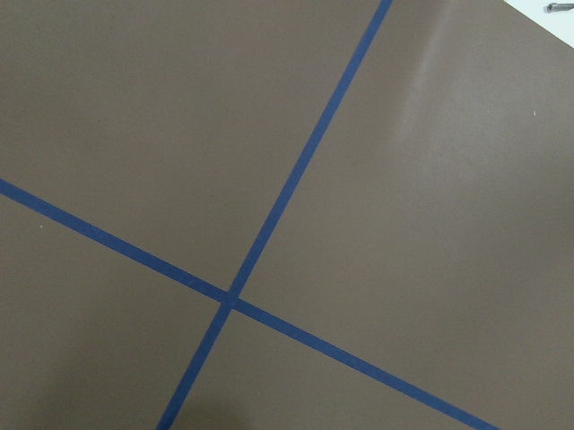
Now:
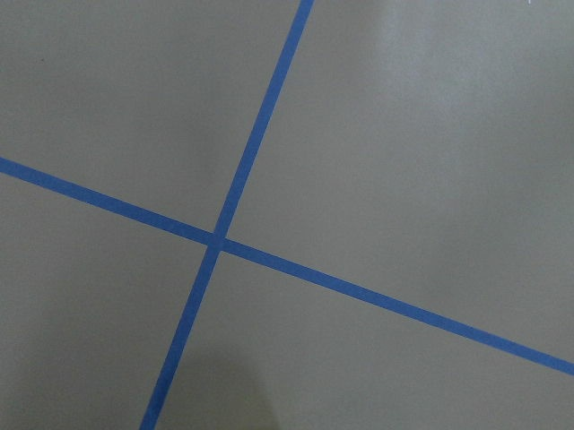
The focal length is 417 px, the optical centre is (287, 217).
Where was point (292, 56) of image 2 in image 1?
[319, 140]
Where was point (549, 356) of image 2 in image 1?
out of view
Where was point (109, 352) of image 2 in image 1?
[118, 392]
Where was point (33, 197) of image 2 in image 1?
[70, 241]
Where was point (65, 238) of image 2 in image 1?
[94, 282]
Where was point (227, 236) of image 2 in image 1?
[240, 297]
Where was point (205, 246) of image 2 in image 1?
[219, 303]
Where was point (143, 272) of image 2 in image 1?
[159, 321]
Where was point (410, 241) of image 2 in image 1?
[404, 319]
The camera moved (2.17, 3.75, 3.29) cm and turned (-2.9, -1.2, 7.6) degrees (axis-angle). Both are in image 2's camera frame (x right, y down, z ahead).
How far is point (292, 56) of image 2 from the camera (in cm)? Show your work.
Same point in image 1: (319, 140)
Lens distortion: small
Without the rotation = (319, 140) rotated by (2.9, 1.2, -7.6) degrees = (316, 114)
Parallax in y = 114 - 56 = 58 px
Pixels from centre = 114 - 217 = -103 px
Depth = (focal length * move down - pixels from centre * move ahead) / parallax = (417 * 3.75 - (-103) * 3.29) / 58 = (1563.75 - (-338.87)) / 58 = 1902.62 / 58 = 32.8 cm
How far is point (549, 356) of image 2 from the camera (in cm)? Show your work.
Same point in image 1: out of view, so can't triangulate
Depth ≈ 36.4 cm
